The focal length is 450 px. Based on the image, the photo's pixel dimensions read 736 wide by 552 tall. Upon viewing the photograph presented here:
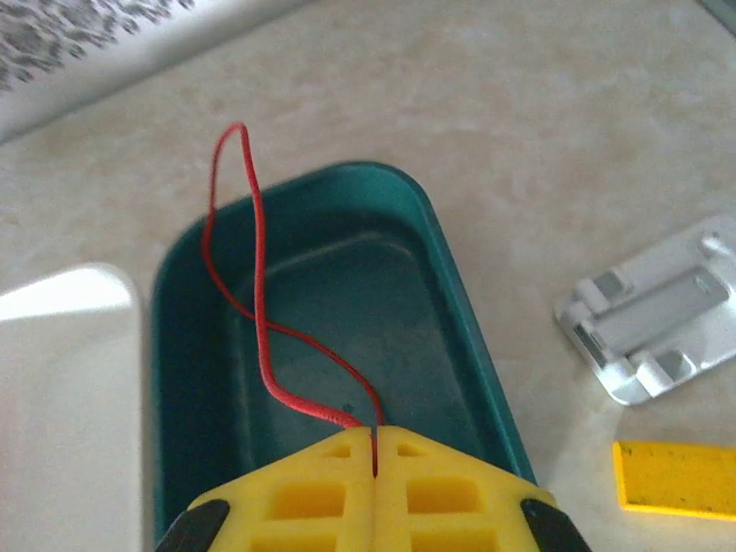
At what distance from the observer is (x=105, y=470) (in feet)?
0.939

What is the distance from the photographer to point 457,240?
0.958 feet

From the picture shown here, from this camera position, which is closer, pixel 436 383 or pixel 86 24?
pixel 436 383

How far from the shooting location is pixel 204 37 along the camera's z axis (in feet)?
1.472

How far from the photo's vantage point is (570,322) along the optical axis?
0.236m

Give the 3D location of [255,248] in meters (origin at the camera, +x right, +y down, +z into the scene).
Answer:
(-0.072, -0.021, 0.292)

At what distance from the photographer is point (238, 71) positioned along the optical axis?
41.9 centimetres

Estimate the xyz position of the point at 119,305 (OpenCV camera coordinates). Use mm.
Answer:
(-178, 17, 320)

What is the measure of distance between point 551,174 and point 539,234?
0.045 m

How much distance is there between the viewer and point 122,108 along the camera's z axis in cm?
44.2

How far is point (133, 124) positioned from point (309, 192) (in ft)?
0.867

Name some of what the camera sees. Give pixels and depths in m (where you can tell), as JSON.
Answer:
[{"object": "teal oblong plastic tray", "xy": [447, 265], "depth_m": 0.214}, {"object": "single thin red cable", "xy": [259, 332]}]

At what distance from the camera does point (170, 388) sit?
23.4cm

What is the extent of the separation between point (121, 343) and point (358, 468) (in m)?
0.304

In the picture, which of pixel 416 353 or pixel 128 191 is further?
pixel 128 191

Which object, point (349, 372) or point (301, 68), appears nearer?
point (349, 372)

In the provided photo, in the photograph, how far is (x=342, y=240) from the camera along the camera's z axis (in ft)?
0.988

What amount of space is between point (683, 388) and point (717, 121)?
17.2 centimetres
